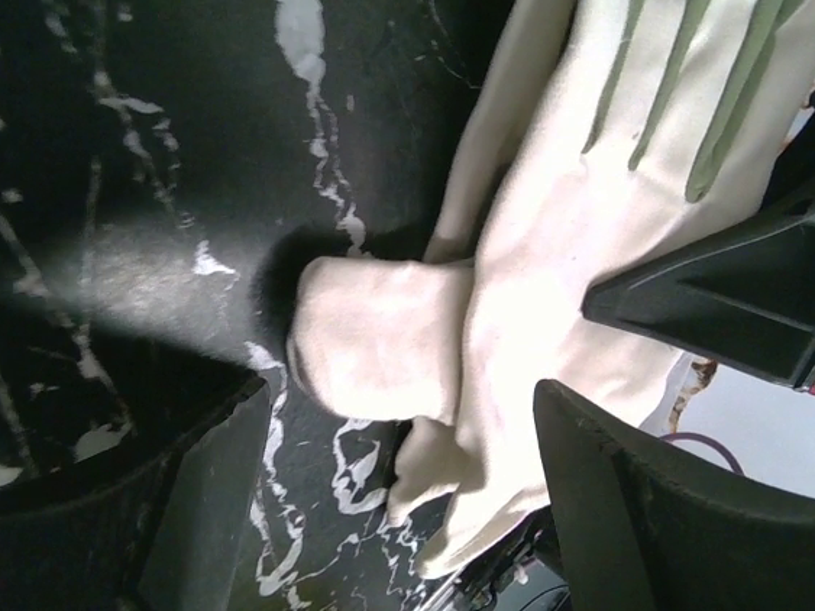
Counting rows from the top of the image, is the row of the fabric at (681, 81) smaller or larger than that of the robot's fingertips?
smaller

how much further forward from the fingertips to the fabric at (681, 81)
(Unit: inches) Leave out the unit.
3.6

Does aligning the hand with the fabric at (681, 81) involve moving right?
yes

